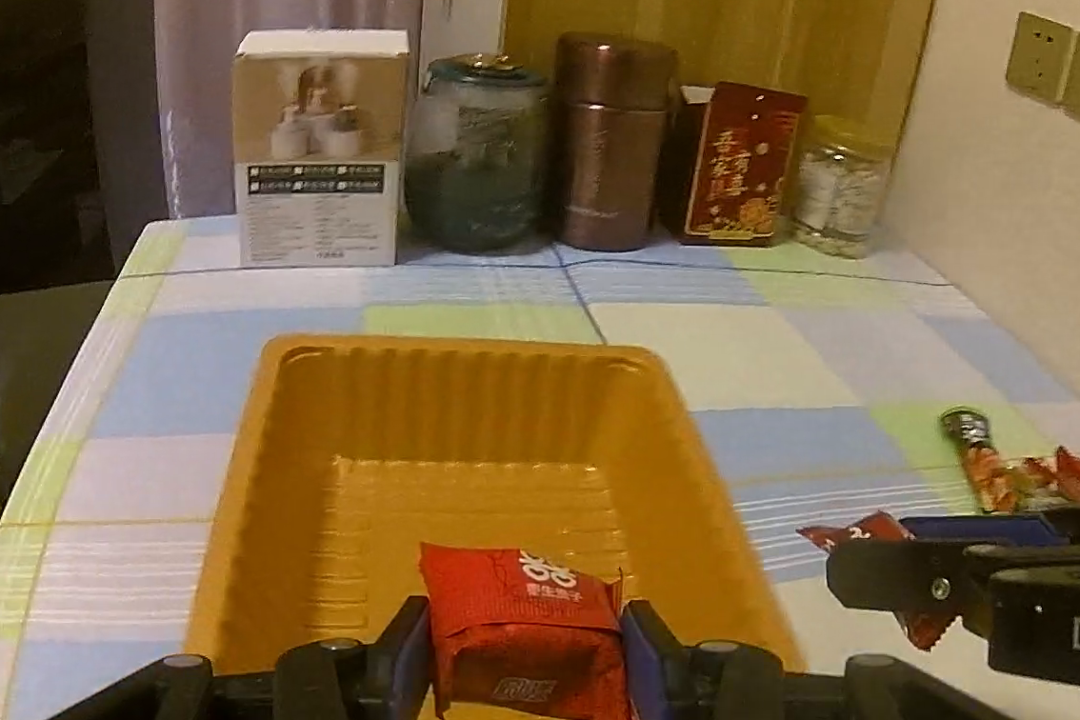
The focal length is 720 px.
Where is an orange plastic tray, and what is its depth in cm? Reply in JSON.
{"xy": [372, 447], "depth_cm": 37.8}
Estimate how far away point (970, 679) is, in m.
0.296
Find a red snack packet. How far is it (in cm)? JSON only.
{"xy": [527, 631], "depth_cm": 13.3}
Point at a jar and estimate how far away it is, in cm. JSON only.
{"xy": [473, 176], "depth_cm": 56.1}
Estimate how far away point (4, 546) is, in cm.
29.6
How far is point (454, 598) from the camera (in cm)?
14.1
